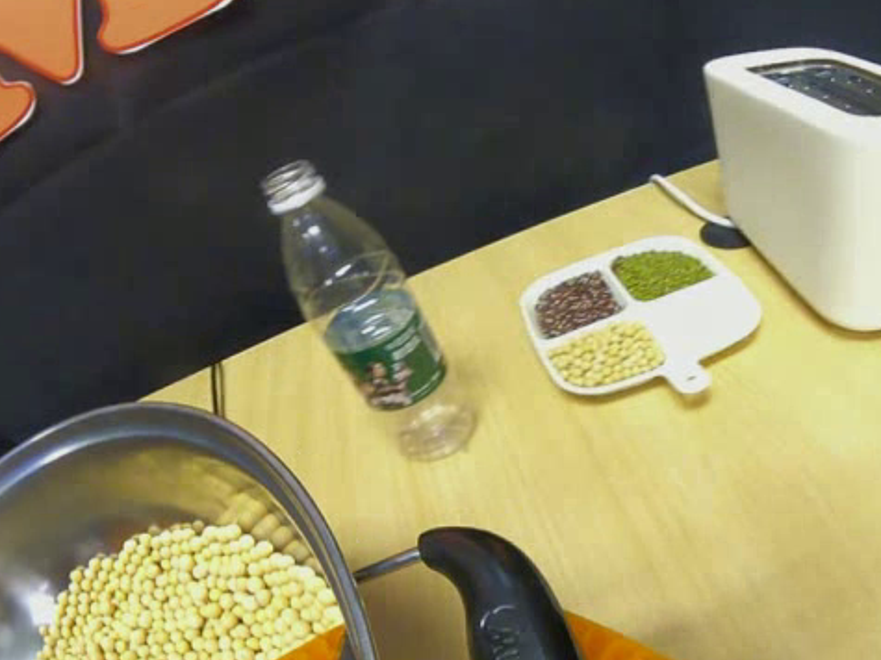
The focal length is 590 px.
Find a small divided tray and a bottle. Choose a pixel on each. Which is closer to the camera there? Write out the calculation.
Small divided tray: pixel (696, 319), depth ≈ 36.3 cm
Bottle: pixel (349, 291), depth ≈ 29.0 cm
Depths: 29.0 < 36.3
Closer: bottle
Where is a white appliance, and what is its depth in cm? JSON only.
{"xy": [844, 139], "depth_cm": 22.9}
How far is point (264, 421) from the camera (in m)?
0.483
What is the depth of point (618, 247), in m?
0.482
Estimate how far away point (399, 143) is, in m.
0.555
